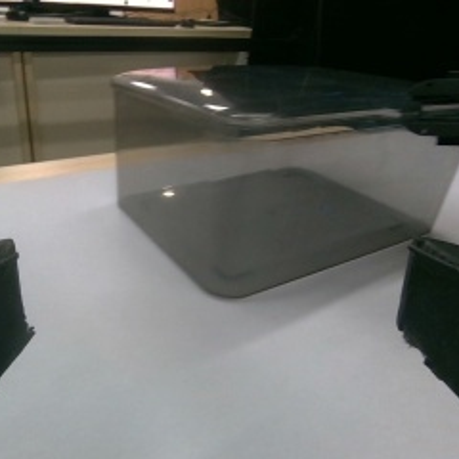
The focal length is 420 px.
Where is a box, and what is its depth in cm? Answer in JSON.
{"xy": [280, 180], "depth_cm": 22.0}
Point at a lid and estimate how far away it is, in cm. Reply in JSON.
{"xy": [259, 100], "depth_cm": 24.9}
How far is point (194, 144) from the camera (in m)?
0.228
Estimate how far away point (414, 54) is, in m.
1.246
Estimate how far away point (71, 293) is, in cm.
24.7
